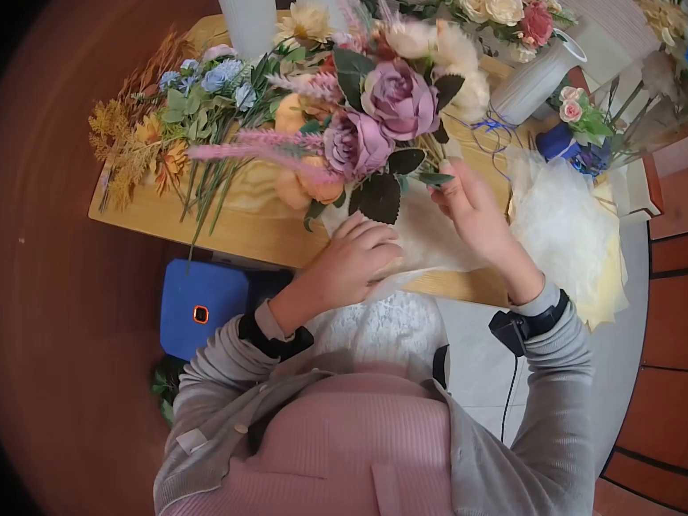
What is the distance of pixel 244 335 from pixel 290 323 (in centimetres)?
6.3

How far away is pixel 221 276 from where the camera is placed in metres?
0.661

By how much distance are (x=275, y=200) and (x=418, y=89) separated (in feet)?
0.953

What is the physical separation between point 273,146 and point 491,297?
0.384 m

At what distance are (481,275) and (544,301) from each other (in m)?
0.140

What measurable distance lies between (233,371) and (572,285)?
55.6 centimetres

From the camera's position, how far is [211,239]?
0.382 metres

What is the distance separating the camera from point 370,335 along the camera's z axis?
45.3 cm

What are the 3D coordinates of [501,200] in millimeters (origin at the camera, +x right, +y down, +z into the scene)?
(267, -101, 401)

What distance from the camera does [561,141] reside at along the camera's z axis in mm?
372

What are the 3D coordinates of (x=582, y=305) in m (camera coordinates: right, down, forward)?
(0.478, 0.096, 0.384)

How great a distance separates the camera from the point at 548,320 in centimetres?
24.2

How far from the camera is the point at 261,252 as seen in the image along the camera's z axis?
0.383 meters

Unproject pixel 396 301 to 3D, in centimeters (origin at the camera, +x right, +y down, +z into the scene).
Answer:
(10.2, 8.5, 51.6)

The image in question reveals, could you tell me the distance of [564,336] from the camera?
23.6 cm

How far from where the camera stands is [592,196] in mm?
384

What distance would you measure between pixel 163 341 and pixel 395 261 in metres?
0.689

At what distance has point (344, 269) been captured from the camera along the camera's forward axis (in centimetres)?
32.0
